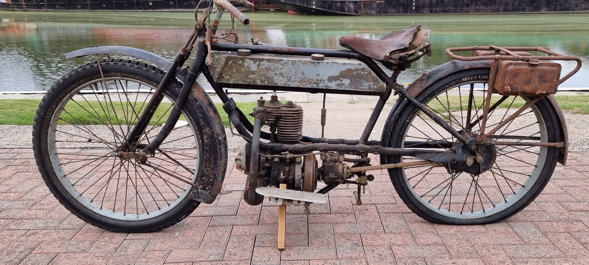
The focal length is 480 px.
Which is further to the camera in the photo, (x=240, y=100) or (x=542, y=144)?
(x=240, y=100)

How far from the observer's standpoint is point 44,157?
2978 mm

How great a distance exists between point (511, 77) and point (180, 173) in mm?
2679

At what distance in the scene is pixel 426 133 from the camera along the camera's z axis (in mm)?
5109

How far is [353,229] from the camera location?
301cm

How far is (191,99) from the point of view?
2824mm

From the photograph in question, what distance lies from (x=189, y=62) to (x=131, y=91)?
832 millimetres

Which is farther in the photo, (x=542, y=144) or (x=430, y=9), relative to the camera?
(x=430, y=9)

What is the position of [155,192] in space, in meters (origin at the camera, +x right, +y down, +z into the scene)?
(-1.05, 0.45, 3.67)

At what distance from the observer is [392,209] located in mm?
3284

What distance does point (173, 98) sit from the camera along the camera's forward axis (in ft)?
9.44

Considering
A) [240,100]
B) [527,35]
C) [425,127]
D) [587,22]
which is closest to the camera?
[425,127]

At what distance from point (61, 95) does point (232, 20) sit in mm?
1091

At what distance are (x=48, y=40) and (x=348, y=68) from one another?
61.5 feet

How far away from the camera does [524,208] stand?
125 inches

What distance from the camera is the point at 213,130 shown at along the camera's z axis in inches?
111

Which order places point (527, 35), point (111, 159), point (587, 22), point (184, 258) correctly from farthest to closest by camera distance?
point (587, 22)
point (527, 35)
point (111, 159)
point (184, 258)

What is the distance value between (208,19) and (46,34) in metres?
20.8

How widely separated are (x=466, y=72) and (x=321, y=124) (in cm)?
92

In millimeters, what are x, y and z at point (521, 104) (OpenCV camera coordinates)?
(2987, -368, 6179)

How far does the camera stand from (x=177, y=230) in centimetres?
303

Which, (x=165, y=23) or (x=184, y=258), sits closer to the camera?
(x=184, y=258)

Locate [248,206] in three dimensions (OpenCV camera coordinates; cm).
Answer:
(-32, 52, 339)
